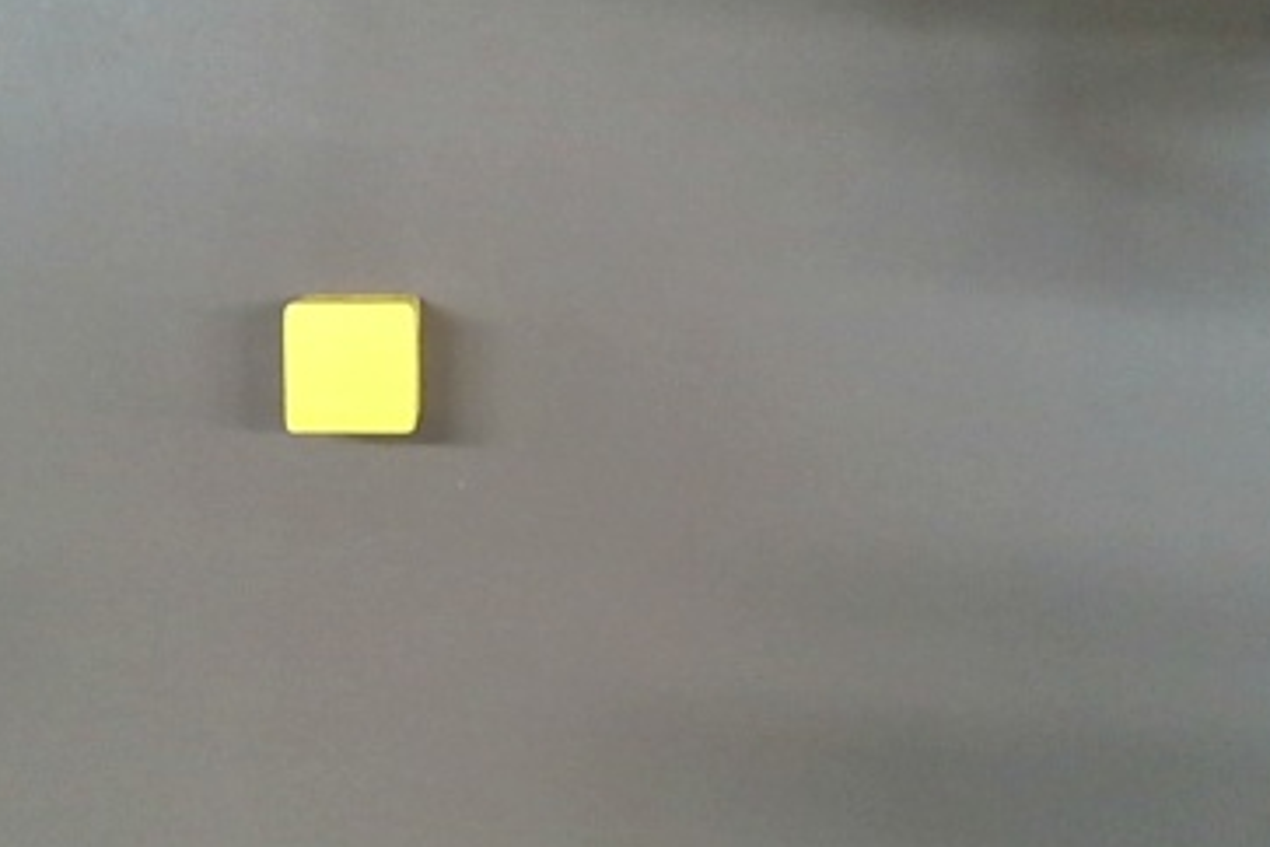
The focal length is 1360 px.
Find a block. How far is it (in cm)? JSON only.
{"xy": [351, 344], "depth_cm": 50.5}
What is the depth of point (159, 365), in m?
0.560
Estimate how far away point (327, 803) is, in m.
0.582
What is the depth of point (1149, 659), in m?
0.552
